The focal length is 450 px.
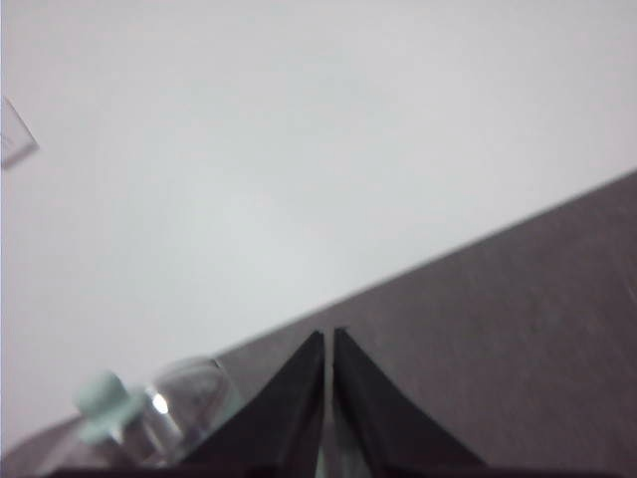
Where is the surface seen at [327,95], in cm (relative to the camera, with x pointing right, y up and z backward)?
(0.2, 21.9, -68.9)

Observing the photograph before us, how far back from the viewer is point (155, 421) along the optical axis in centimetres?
37.0

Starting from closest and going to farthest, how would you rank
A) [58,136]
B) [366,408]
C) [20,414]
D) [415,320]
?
[366,408] < [415,320] < [58,136] < [20,414]

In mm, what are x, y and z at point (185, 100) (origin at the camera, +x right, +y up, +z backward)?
(-223, 218, -712)

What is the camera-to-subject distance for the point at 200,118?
2.361 feet

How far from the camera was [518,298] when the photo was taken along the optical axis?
1.690 ft

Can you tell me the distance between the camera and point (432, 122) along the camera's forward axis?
0.685 m

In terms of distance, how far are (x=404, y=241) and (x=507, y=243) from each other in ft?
0.521

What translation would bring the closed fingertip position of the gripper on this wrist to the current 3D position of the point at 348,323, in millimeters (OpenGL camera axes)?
(33, -101, -562)

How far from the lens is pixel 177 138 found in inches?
28.90

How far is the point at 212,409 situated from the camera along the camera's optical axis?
0.296 m

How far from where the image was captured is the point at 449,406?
1.334 feet

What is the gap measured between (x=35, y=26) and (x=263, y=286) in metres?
0.548

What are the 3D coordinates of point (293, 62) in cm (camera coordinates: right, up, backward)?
(-5.0, 26.5, -67.9)

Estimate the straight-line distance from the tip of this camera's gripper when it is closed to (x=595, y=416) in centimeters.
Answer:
29.5

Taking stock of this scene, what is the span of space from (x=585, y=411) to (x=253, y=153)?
56.9cm

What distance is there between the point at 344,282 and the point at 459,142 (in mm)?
296

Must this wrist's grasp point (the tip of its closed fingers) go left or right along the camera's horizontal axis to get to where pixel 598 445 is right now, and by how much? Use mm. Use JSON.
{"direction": "right", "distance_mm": 181}

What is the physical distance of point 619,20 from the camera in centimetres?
61.5

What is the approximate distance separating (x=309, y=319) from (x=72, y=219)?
1.491 feet

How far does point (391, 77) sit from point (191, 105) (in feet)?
1.035

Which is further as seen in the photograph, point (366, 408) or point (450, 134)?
point (450, 134)

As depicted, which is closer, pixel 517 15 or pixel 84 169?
pixel 517 15

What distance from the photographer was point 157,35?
0.685m

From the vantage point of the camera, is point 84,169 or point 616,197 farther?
point 84,169

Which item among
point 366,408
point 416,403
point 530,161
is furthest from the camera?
point 530,161

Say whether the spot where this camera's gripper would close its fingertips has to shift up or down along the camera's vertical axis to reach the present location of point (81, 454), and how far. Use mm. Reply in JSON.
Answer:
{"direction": "down", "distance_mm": 143}
